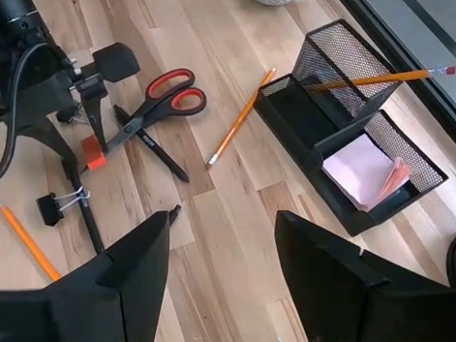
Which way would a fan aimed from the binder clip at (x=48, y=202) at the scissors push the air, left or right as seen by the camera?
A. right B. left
A. right

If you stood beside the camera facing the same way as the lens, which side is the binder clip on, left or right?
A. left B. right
A. left

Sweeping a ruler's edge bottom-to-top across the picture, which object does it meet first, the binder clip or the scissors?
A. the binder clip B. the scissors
A. the binder clip

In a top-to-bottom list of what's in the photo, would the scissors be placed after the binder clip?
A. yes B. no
B. no

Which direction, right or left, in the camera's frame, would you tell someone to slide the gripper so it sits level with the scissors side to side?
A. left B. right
A. left

